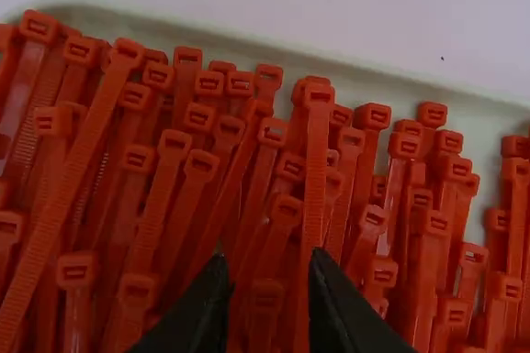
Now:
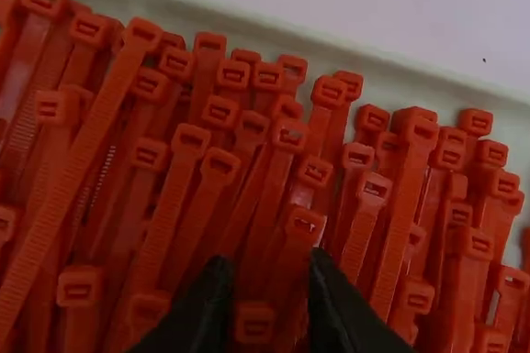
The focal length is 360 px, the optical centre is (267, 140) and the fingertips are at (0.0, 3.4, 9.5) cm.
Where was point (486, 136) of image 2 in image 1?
[442, 126]
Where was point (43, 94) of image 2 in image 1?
[41, 111]
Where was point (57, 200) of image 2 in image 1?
[57, 204]
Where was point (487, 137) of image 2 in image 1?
[443, 127]
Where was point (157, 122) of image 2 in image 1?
[144, 129]
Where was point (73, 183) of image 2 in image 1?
[71, 189]
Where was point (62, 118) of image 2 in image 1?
[58, 131]
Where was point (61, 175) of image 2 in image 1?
[60, 181]
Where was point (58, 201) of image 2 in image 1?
[58, 205]
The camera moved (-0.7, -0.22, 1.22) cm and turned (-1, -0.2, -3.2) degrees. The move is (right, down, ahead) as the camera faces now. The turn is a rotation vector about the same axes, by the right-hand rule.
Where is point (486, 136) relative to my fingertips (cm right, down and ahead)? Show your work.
In image 1: (442, 126)
Lens distortion: small
Corrected for the turn = (442, 126) rotated by (1, 0.2, 3.2) degrees = (444, 130)
Shift in x = 444 - 486 = -42 px
Pixels from centre = 444 - 267 = 177 px
Depth = (focal length * move right - pixels from centre * move ahead) / shift = (360 * (-0.7) - 177 * 1.22) / (-42) = (-252 - 215.94) / (-42) = -467.94 / (-42) = 11.1 cm
Right of the camera = (x - centre x) * depth / focal length = (486 - 267) * 11.1 / 360 = 6.8 cm
Down from the camera = (y - centre y) * depth / focal length = (136 - 140) * 11.1 / 360 = -0.1 cm
Offset = (right, down, depth) - fingertips = (6.8, -0.1, 11.1) - (0.0, 3.4, 9.5) = (6.8, -3.5, 1.6) cm
If I closed now, would that point be between the fingertips? no
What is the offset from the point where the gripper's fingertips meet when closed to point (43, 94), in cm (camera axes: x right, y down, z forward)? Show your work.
In image 1: (41, 111)
Lens distortion: small
Corrected for the turn = (41, 111) rotated by (1, 0.2, 3.2) degrees = (44, 92)
Shift in y = 92 - 94 = -2 px, too small to triangulate
Estimated depth: about 8.5 cm
Right of the camera = (x - centre x) * depth / focal length = (43 - 267) * 8.5 / 360 = -5.3 cm
Down from the camera = (y - centre y) * depth / focal length = (94 - 140) * 8.5 / 360 = -1.1 cm
Offset = (right, down, depth) - fingertips = (-5.3, -1.1, 8.5) - (0.0, 3.4, 9.5) = (-5.3, -4.5, -1.0) cm
If I closed now, would that point be between the fingertips? no
